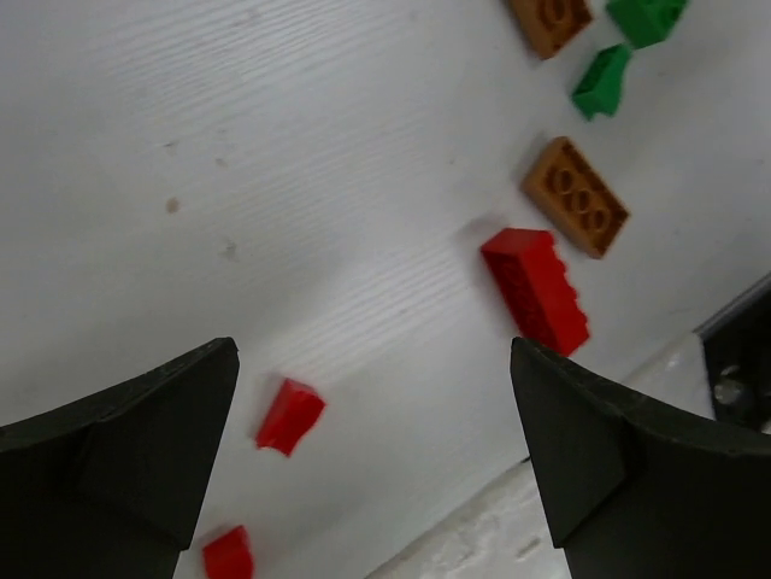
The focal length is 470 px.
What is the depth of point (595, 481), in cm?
9.0
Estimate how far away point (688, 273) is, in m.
0.30
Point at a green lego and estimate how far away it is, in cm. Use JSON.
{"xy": [598, 93], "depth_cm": 23.3}
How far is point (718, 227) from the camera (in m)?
0.31
